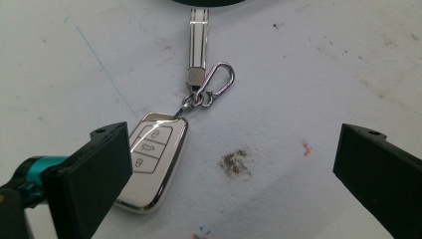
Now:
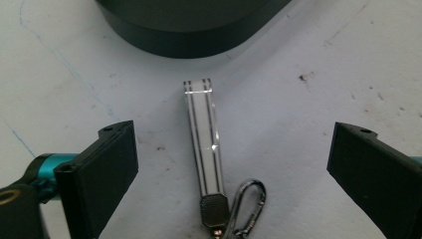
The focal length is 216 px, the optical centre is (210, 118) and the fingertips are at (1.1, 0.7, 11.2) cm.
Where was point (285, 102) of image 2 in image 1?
[259, 36]
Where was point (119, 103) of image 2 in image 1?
[147, 22]
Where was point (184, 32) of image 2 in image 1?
out of view
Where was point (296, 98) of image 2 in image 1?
[268, 35]
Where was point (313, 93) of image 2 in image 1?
[281, 34]
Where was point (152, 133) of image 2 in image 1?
[165, 40]
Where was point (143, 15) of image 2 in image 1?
out of view
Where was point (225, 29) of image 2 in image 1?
out of view
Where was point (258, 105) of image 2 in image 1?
[240, 35]
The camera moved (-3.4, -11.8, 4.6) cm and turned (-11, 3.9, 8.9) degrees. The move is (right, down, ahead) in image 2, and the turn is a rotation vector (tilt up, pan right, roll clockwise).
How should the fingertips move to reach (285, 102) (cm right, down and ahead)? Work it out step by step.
In image 1: (259, 36)
Lens distortion: small
Corrected for the turn = (259, 36) rotated by (11, -3.9, -8.9) degrees = (230, -21)
Disparity in y = -21 - 102 = -123 px
Pixels from centre = -21 - 118 = -139 px
Depth = (focal length * move down - pixels from centre * move ahead) / disparity = (216 * (-11.8) - (-139) * 4.6) / (-123) = (-2548.8 - (-639.4)) / (-123) = -1909.4 / (-123) = 15.5 cm
Right of the camera = (x - centre x) * depth / focal length = (285 - 210) * 15.5 / 216 = 5.4 cm
Down from the camera = (y - centre y) * depth / focal length = (102 - 118) * 15.5 / 216 = -1.1 cm
Offset = (right, down, depth) - fingertips = (5.4, -1.1, 15.5) - (1.1, 0.7, 11.2) = (4.3, -1.8, 4.3) cm
Between the fingers? no
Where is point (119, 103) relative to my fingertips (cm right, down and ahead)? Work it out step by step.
In image 1: (147, 22)
Lens distortion: small
Corrected for the turn = (147, 22) rotated by (11, -3.9, -8.9) degrees = (103, -22)
Disparity in y = -22 - 103 = -125 px
Pixels from centre = -22 - 118 = -140 px
Depth = (focal length * move down - pixels from centre * move ahead) / disparity = (216 * (-11.8) - (-140) * 4.6) / (-125) = (-2548.8 - (-644)) / (-125) = -1904.8 / (-125) = 15.2 cm
Right of the camera = (x - centre x) * depth / focal length = (119 - 210) * 15.2 / 216 = -6.4 cm
Down from the camera = (y - centre y) * depth / focal length = (103 - 118) * 15.2 / 216 = -1.1 cm
Offset = (right, down, depth) - fingertips = (-6.4, -1.1, 15.2) - (1.1, 0.7, 11.2) = (-7.5, -1.8, 4.0) cm
Between the fingers? no
